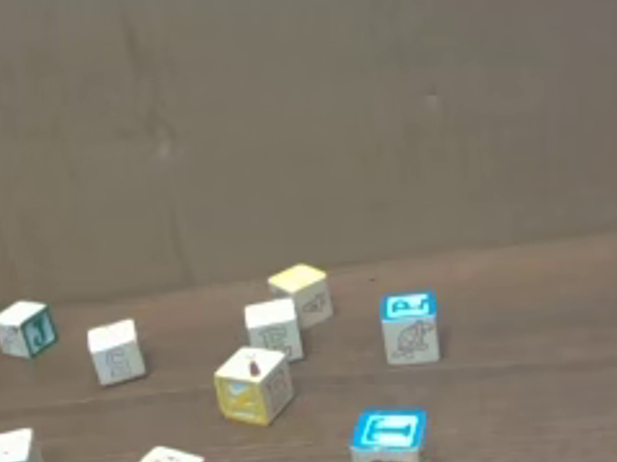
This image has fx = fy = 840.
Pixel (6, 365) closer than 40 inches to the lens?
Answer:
Yes
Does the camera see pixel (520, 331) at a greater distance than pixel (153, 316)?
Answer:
No
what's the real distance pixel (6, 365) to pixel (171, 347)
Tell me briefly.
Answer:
approx 5.0 inches
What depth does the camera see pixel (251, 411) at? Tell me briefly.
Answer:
18.1 inches from the camera.
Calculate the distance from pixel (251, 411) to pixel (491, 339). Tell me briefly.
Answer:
Close to 5.9 inches.
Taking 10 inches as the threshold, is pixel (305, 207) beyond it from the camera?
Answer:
Yes
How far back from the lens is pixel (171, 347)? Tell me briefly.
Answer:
About 22.3 inches.
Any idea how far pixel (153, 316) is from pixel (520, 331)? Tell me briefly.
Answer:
10.2 inches or so.
